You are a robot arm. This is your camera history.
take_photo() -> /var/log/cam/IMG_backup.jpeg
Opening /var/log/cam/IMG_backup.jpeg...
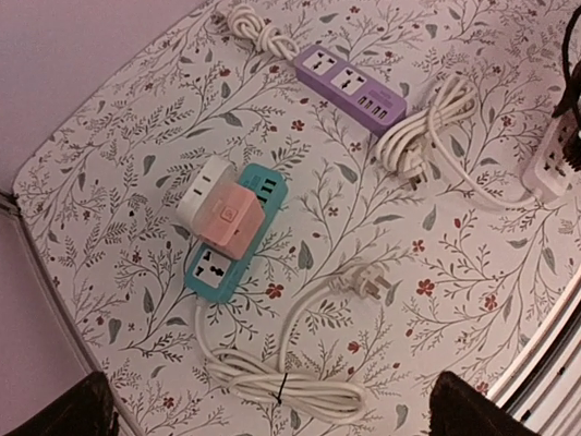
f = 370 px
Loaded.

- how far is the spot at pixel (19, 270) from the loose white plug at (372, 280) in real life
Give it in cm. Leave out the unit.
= 50.8
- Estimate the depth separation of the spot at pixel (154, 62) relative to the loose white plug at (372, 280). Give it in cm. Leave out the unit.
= 17.9
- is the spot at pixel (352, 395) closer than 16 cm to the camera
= no
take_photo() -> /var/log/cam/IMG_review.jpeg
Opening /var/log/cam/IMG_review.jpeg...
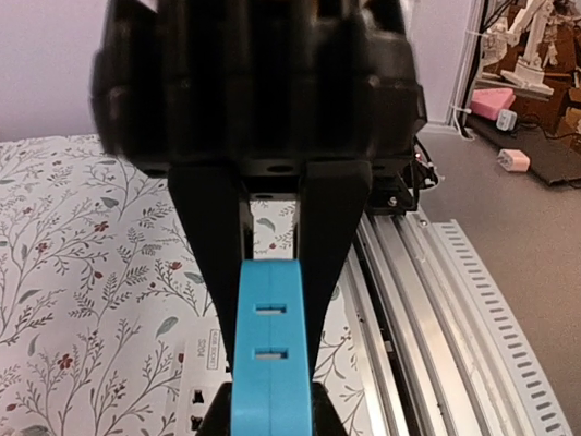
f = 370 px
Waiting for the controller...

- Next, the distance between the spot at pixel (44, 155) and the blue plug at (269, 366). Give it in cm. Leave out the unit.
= 61.5
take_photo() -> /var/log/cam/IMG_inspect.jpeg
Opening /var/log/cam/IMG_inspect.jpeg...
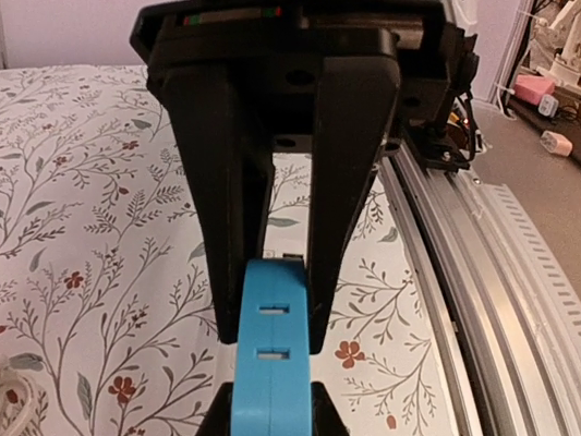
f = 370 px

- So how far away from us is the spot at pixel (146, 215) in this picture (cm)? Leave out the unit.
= 27.8
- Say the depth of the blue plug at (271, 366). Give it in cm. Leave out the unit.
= 7.5
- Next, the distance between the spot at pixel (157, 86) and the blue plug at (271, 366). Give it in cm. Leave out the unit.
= 8.3
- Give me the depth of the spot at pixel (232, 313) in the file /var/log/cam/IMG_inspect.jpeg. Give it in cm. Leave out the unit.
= 10.1
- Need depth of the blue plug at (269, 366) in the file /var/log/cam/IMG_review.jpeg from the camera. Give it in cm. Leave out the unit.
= 7.5
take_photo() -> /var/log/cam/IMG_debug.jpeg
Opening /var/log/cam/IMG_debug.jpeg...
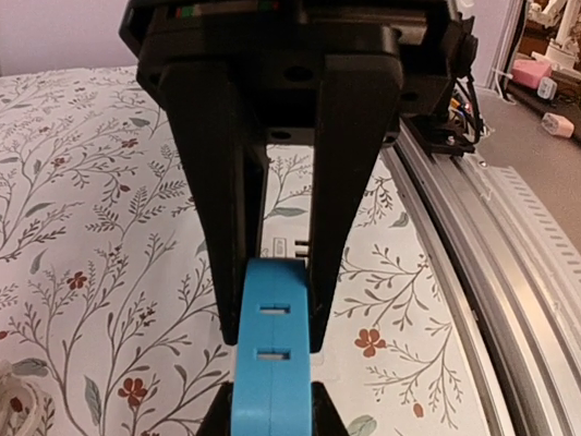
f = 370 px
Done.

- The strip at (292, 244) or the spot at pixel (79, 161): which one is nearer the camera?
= strip at (292, 244)
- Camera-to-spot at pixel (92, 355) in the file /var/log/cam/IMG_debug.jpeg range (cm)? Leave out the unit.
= 17.3
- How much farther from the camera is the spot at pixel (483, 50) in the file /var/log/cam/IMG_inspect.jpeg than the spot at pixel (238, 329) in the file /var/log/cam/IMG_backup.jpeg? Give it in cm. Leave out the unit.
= 20.5
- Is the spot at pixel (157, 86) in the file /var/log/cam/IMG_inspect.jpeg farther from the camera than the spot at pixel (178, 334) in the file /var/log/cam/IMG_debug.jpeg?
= no
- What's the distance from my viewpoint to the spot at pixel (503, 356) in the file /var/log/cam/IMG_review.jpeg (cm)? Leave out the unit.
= 28.2
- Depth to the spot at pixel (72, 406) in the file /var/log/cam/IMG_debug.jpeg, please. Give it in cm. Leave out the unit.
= 14.9
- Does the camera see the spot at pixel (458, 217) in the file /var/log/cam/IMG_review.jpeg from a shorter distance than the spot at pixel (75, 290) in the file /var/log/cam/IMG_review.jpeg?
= no
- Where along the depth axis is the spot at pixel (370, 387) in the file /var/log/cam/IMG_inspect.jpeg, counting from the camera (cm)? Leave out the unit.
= 19.5
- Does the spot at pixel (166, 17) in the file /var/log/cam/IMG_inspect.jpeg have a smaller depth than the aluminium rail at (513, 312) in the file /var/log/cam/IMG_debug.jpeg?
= yes
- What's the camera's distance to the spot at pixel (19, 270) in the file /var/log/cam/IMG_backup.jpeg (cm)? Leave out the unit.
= 46.3
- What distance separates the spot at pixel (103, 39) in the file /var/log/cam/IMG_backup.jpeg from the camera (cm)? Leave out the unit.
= 49.4
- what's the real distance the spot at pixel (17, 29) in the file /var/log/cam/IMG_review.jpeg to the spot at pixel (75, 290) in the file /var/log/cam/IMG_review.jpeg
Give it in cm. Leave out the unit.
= 55.2
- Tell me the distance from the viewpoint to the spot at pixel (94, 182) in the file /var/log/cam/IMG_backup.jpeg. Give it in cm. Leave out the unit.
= 48.7
